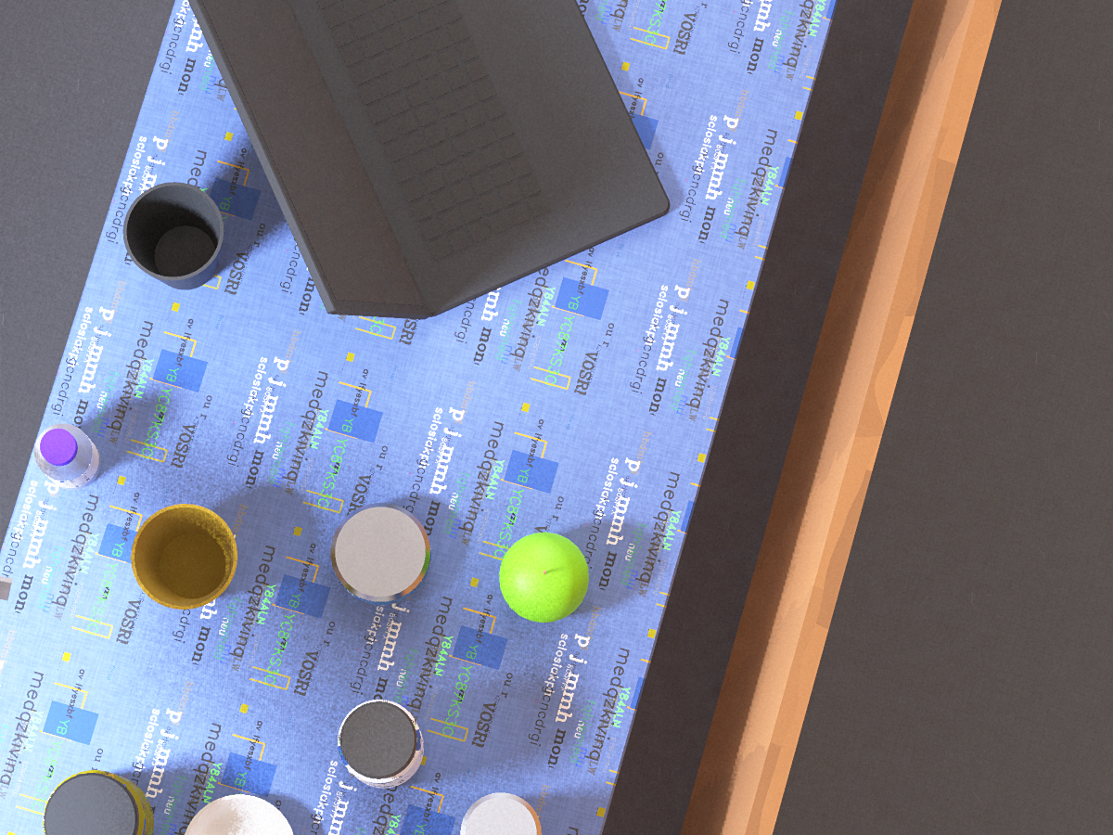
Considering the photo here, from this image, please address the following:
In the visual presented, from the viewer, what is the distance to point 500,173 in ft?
9.335

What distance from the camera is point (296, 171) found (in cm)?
268.6

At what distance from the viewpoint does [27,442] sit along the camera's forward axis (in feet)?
11.793

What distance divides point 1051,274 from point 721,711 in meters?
0.644

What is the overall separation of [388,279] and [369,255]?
29 mm

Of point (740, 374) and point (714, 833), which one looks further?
point (740, 374)

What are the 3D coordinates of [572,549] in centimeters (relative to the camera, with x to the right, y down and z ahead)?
(1.4, 11.2, 275.2)

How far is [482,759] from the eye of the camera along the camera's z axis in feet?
9.118

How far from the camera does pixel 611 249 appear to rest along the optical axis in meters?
2.850

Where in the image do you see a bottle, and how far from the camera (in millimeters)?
[67, 456], 2714 millimeters

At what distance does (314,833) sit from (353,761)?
0.472ft

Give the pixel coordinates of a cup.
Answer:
[184,557]

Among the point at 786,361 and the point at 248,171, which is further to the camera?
the point at 786,361

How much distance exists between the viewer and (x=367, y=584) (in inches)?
108.89

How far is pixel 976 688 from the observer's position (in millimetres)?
3568

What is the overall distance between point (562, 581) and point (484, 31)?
0.500 meters

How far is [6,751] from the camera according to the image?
277.4 cm

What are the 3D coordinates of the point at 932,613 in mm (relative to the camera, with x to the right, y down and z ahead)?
(414, 216, 3580)
